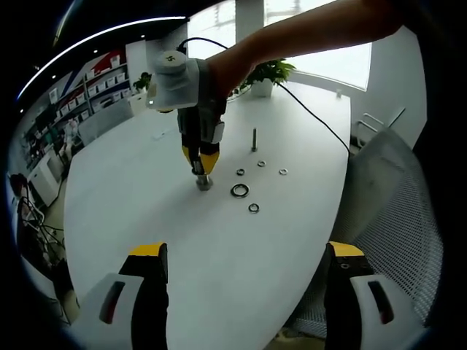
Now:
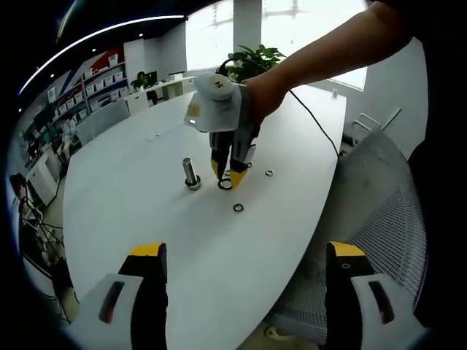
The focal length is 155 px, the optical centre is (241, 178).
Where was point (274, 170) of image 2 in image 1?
[288, 169]
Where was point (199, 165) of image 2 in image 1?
hidden
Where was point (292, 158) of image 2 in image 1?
[303, 157]
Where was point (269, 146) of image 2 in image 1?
[281, 146]
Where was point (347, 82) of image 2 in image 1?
[350, 82]
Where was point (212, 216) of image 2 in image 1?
[223, 217]
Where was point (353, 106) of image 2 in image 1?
[358, 107]
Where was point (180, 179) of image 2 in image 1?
[187, 178]
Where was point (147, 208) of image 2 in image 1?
[151, 209]
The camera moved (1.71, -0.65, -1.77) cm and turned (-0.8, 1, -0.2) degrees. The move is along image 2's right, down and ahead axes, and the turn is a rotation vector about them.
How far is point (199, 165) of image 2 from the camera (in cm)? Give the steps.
Same point in image 1: hidden, so can't triangulate
Depth ≈ 36.1 cm
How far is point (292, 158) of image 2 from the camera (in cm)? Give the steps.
Same point in image 1: (303, 157)
Lens distortion: small
With the camera's turn undone = (303, 157) rotated by (0.8, -1, 0.2) degrees = (300, 155)
Disparity in x = 300 - 292 = 8 px, too small to triangulate
Depth ≈ 38.2 cm
